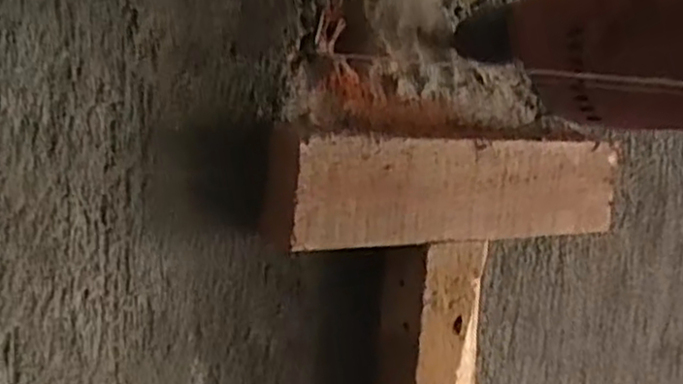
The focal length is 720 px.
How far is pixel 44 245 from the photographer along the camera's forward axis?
1.066 feet

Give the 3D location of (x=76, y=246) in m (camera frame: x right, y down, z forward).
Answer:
(-0.122, 0.025, 0.332)

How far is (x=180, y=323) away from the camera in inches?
14.31

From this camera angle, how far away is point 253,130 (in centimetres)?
36.3

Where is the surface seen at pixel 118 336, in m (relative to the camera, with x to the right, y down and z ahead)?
(-0.108, 0.070, 0.349)

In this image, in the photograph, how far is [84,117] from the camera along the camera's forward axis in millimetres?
324

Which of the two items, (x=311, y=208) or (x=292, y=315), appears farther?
(x=292, y=315)

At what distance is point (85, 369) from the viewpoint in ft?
1.13

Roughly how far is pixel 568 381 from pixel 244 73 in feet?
1.08

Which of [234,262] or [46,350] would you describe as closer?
[46,350]

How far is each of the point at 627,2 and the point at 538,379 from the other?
0.29m

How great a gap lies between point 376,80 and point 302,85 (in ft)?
0.15

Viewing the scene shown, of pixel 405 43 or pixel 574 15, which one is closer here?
pixel 574 15

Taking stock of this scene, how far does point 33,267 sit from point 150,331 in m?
0.07

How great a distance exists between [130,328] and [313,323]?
3.94 inches

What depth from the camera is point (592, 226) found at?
1.461 feet

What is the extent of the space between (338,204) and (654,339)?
13.40 inches

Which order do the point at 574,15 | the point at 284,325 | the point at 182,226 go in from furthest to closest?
1. the point at 284,325
2. the point at 182,226
3. the point at 574,15

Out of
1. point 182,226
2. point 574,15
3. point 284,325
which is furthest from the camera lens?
point 284,325

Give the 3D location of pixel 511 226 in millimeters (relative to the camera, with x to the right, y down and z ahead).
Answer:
(97, 20, 412)

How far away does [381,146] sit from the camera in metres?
0.36

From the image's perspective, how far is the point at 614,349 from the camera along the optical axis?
0.54 m

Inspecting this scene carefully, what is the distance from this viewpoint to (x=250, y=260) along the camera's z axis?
14.80 inches
